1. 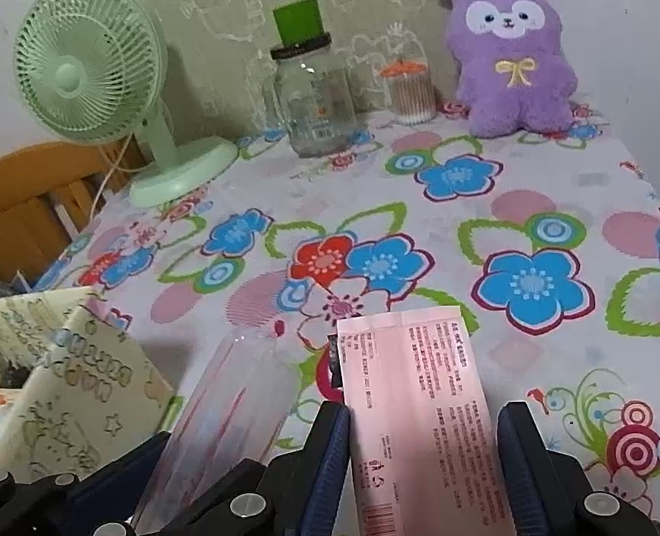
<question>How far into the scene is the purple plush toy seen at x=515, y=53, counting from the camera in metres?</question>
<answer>0.439</answer>
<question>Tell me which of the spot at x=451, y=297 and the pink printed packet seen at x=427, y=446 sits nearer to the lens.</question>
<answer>pink printed packet seen at x=427, y=446</answer>
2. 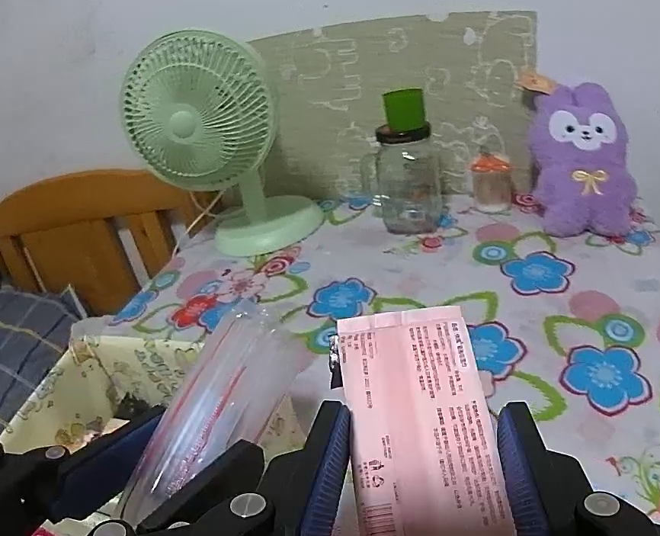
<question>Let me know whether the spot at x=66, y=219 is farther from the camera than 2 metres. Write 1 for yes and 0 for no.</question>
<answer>0</answer>
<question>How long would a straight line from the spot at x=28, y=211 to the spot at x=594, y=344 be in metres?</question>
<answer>1.219</answer>
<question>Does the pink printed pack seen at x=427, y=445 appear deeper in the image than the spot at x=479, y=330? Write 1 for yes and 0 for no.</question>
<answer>0</answer>
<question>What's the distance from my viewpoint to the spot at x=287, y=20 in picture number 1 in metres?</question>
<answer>0.469</answer>
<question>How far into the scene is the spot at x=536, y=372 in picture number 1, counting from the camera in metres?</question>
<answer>0.233</answer>
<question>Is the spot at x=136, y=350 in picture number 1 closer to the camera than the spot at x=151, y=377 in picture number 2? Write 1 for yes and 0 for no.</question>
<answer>1</answer>
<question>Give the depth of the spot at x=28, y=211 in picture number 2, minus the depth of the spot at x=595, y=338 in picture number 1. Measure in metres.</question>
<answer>0.776</answer>
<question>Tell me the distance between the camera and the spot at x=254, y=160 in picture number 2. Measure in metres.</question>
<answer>0.580</answer>
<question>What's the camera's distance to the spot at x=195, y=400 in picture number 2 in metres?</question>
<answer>0.146</answer>
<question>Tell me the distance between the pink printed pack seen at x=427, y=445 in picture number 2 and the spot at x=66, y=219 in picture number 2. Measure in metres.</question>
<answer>1.092</answer>
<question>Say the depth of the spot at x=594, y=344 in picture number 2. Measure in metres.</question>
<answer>0.368</answer>
